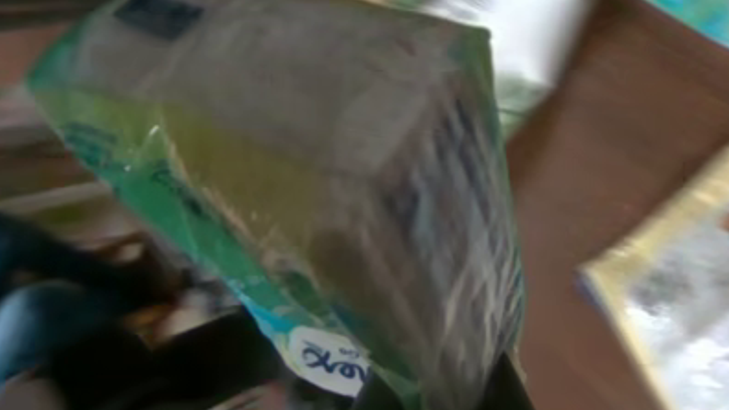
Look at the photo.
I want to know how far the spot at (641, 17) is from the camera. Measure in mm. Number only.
239
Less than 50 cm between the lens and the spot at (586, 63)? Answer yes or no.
yes
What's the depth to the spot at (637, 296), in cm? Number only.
26
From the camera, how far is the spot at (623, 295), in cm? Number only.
27
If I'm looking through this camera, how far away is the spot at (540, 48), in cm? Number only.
26
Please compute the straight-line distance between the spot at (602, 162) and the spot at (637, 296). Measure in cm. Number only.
6
